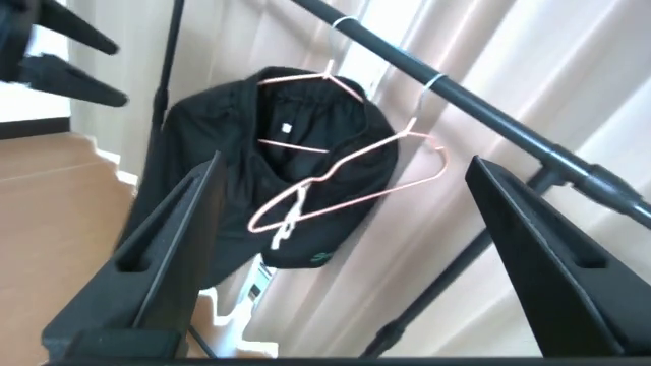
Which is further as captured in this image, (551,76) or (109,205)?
(109,205)

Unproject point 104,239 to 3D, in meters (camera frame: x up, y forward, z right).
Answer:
(-0.235, 1.375, -0.925)

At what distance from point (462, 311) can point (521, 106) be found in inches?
18.48

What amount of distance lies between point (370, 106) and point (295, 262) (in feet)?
1.398

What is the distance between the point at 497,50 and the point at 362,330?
2.500 feet

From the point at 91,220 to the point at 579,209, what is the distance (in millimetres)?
1689

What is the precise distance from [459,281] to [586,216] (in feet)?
0.843

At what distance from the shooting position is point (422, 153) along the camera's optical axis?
0.655 meters

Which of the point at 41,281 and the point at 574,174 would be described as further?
the point at 41,281

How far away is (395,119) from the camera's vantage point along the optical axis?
69.0cm

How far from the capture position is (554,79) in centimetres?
52.4

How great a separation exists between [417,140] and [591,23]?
314mm

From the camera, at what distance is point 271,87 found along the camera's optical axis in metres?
0.519

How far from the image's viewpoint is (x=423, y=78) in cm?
42.9

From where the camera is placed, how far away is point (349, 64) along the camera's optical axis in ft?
2.342

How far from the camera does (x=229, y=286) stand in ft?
4.078

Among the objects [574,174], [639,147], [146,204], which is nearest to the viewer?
[574,174]

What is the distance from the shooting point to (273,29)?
78.5 cm

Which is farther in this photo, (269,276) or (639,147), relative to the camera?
(269,276)

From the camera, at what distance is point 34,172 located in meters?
1.465

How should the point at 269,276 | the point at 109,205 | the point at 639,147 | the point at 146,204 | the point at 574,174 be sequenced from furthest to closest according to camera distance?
the point at 109,205 → the point at 269,276 → the point at 146,204 → the point at 639,147 → the point at 574,174

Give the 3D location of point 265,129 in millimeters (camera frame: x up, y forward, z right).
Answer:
(93, 563, -98)

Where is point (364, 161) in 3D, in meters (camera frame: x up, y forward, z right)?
(0.042, 0.609, 0.076)
